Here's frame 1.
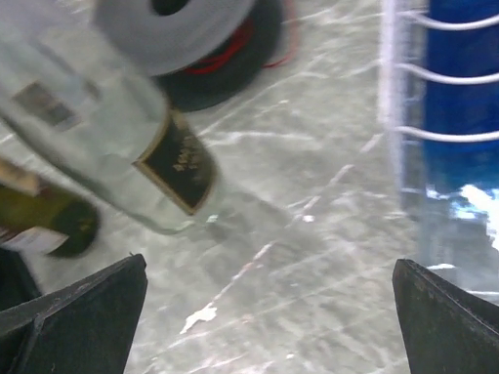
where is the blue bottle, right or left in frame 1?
Right.
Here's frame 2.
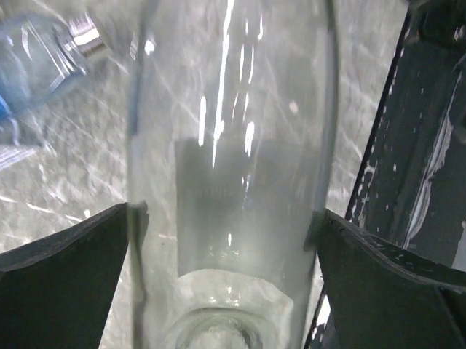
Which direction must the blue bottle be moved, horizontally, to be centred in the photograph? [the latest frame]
Right.
